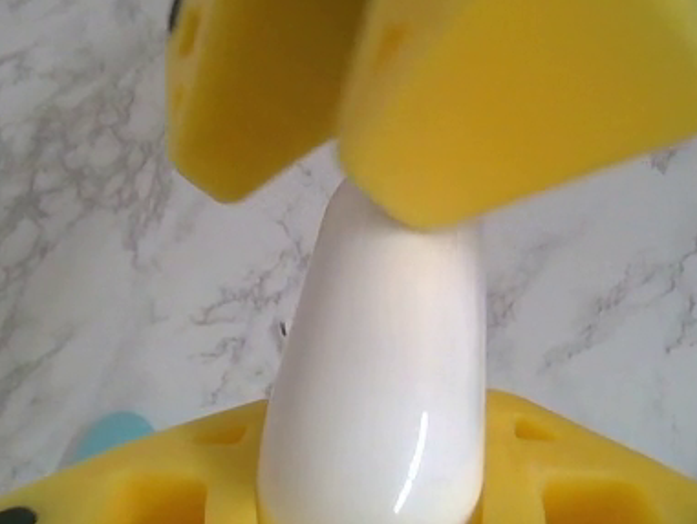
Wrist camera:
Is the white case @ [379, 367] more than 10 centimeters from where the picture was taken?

No

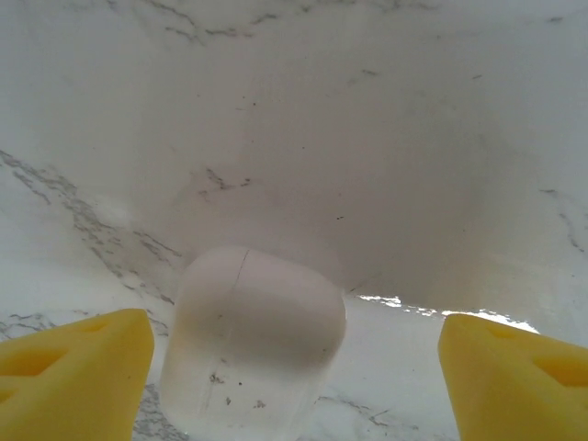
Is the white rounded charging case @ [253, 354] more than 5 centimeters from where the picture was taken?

Yes

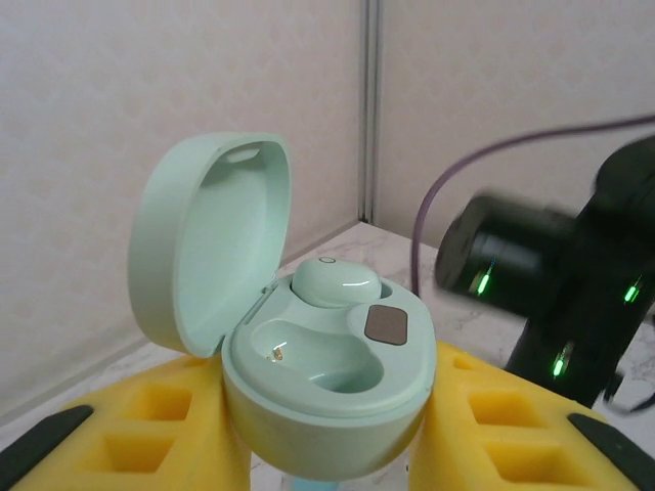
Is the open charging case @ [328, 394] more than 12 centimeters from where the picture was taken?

No

